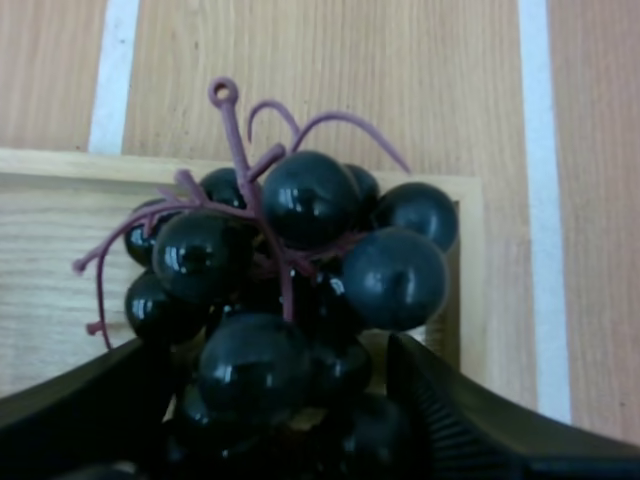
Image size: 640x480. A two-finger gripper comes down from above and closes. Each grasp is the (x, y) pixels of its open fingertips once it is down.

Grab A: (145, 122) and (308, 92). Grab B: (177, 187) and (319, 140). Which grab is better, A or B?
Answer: A

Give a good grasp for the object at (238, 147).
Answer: [[195, 156], [285, 124]]

